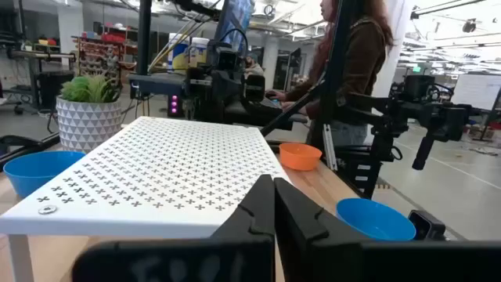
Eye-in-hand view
For the fingertips to be even with the blue bowl located at (368, 215), the arm must advance 287 mm.
Laterally, the blue bowl located at (368, 215) lies away from the gripper tips by 197 mm to the right.
The gripper's vertical error to the blue bowl located at (368, 215), expressed in its own frame, is 222 mm down.
